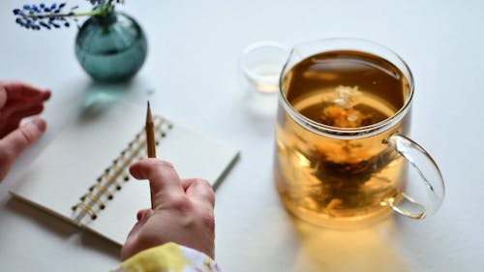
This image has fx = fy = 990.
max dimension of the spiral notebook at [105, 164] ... 19.4cm
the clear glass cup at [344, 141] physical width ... 11.4cm
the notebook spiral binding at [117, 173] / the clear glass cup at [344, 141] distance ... 20.7cm
